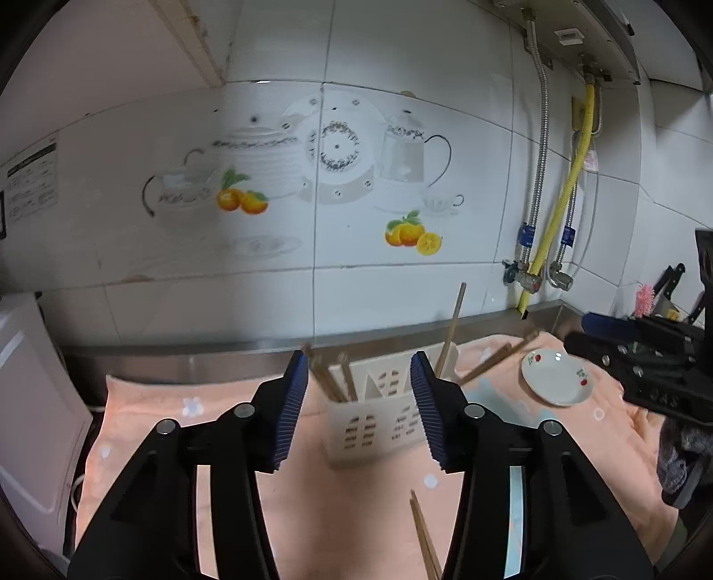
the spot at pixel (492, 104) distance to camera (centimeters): 34
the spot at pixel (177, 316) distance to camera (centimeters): 33
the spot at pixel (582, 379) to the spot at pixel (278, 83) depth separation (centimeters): 18
